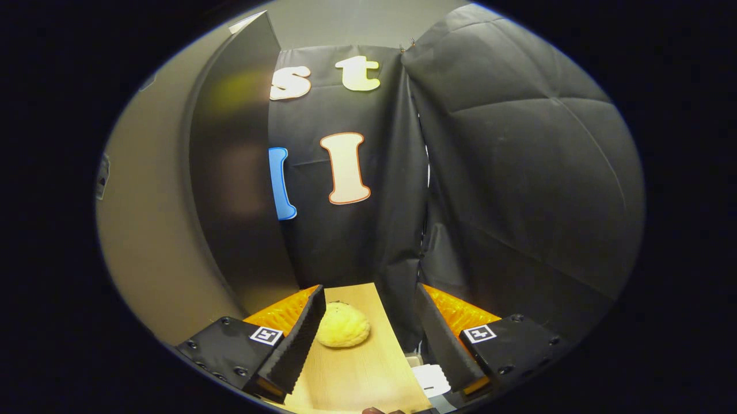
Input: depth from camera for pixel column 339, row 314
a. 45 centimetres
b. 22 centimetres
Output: a
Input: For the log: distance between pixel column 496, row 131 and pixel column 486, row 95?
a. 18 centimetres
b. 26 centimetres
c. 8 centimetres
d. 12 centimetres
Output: d
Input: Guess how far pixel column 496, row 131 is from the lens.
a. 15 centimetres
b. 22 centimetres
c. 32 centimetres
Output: c
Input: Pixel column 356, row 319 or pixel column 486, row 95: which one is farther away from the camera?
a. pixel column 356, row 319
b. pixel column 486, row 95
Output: a
